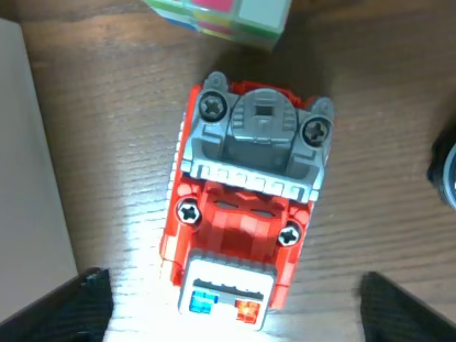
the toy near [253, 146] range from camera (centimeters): 13.5
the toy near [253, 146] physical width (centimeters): 5.6
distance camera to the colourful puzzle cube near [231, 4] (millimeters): 127
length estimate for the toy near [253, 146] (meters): 0.087
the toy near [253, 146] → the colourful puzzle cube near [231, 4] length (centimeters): 5.1
